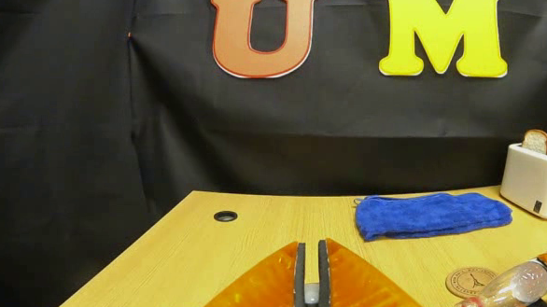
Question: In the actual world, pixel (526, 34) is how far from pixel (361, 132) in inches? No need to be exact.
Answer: 21

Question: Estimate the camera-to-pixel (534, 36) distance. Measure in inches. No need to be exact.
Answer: 19

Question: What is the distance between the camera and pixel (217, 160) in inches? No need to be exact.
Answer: 32

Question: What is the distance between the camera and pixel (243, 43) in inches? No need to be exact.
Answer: 28

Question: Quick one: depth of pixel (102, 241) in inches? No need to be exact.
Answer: 29

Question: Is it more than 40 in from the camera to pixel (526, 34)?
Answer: nope

